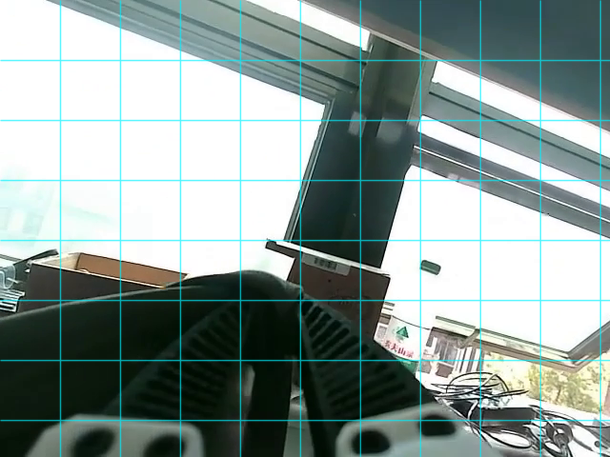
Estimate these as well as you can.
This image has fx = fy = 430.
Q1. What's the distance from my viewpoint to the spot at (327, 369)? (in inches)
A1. 3.8 inches.

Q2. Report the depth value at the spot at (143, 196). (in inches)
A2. 32.3 inches.

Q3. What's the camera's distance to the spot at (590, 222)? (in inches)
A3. 36.7 inches.

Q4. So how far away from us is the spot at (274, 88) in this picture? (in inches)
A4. 31.9 inches.

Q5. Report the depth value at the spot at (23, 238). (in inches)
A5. 31.0 inches.

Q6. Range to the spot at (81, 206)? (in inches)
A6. 31.7 inches.

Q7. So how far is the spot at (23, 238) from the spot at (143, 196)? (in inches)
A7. 8.7 inches.

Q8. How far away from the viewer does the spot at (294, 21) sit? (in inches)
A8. 30.5 inches.

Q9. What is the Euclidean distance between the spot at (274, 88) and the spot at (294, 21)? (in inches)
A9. 4.7 inches.

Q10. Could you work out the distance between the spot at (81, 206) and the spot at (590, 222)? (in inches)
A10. 40.8 inches.

